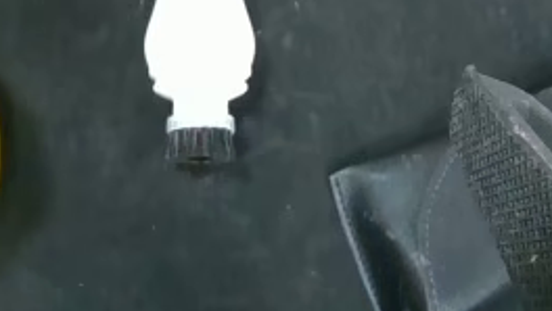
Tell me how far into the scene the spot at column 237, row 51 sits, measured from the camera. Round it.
11 inches.

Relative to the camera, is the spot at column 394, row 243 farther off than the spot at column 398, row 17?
No.

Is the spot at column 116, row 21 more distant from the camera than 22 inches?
No.

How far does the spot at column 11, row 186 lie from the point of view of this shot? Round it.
10 inches.

